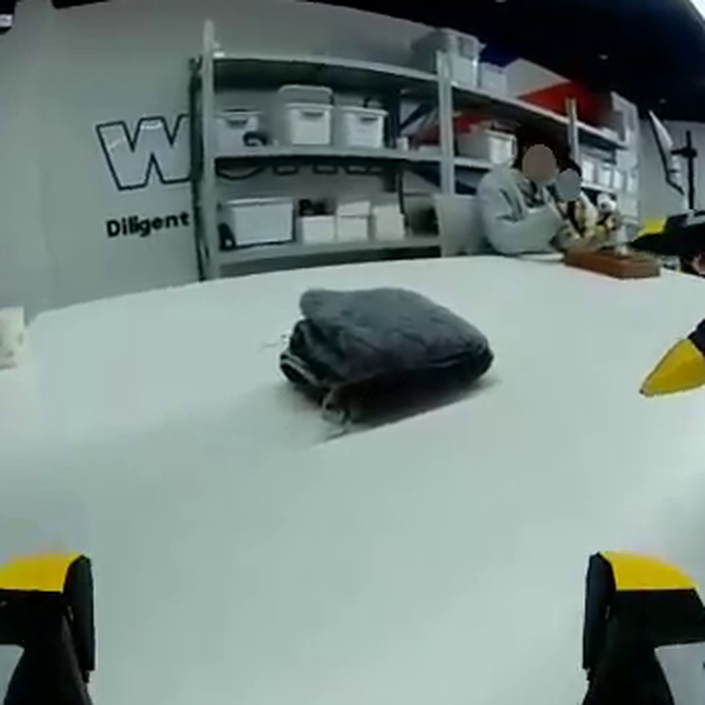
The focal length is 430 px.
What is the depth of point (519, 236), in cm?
146.5
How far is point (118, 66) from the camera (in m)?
1.910
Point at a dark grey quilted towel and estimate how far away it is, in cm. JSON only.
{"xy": [376, 350], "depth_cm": 35.7}
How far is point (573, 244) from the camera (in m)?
1.345
